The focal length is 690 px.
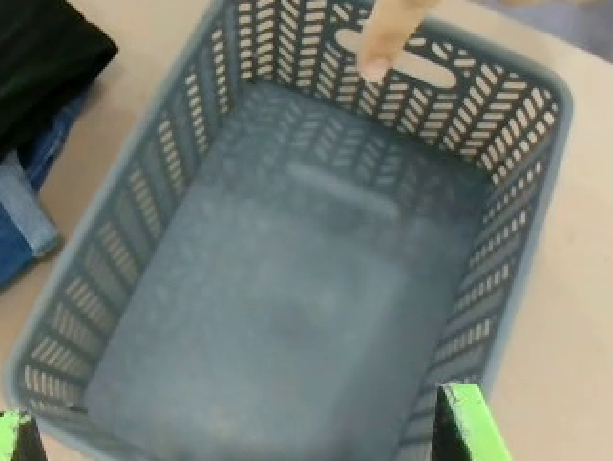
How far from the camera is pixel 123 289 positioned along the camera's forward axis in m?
0.427

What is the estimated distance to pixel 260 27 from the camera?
18.00 inches

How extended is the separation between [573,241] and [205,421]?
0.977ft

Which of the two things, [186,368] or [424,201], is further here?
[424,201]

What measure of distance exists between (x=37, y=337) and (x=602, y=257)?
40.0 centimetres

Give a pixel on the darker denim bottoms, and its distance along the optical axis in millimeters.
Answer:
(14, 224), 433 millimeters

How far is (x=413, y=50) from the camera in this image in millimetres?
427

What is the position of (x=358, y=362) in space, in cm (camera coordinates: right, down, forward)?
(3.4, 8.6, 44.8)

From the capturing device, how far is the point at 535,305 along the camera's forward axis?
47.8 centimetres

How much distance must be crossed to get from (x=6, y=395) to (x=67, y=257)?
75 millimetres

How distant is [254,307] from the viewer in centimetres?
45.5

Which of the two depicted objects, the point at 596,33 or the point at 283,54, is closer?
the point at 283,54

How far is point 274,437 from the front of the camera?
0.426 metres

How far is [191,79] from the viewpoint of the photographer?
0.399 meters

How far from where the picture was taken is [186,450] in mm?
418

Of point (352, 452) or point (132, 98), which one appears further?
point (132, 98)

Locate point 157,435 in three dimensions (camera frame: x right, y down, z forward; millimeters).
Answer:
(-94, 130, 419)

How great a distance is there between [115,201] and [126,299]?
0.341ft
